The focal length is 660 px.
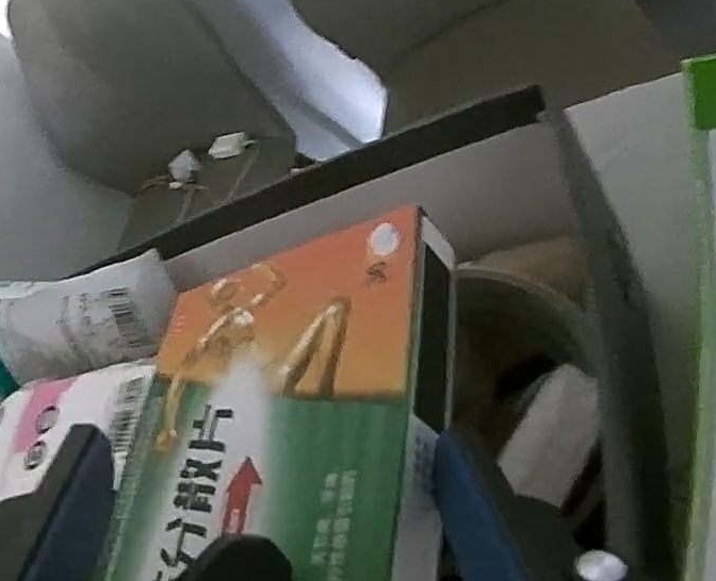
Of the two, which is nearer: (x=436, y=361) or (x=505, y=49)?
(x=436, y=361)

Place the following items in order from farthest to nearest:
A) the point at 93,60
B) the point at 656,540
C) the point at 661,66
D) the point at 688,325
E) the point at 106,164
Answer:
1. the point at 106,164
2. the point at 93,60
3. the point at 661,66
4. the point at 688,325
5. the point at 656,540

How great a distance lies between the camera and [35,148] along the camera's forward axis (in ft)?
3.69

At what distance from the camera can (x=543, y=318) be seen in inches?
7.15

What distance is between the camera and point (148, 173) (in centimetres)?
113.6

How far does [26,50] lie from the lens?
1017 mm

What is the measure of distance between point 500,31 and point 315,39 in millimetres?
357

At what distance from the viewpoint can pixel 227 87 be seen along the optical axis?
97.9cm

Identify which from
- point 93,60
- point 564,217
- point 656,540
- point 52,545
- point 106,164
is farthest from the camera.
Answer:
point 106,164

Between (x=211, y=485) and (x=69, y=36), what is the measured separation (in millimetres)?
1049

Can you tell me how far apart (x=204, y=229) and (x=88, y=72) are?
92.6 cm

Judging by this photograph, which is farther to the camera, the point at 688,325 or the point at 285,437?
the point at 688,325

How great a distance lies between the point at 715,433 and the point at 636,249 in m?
0.11

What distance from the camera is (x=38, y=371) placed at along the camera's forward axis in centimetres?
27.5

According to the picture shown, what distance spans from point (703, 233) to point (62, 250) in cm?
116.9

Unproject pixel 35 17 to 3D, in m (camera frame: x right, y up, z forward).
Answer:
(-0.556, 0.483, 0.973)

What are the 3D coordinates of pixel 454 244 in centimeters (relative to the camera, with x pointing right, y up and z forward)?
(3.1, 1.5, 20.7)

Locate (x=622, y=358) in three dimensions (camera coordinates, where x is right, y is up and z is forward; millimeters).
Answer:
(62, -16, 142)

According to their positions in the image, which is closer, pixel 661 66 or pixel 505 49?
pixel 661 66

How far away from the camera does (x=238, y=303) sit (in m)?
0.17

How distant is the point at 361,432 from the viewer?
0.13 m

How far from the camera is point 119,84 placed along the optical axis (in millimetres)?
1002

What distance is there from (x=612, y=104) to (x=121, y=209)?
1153 millimetres
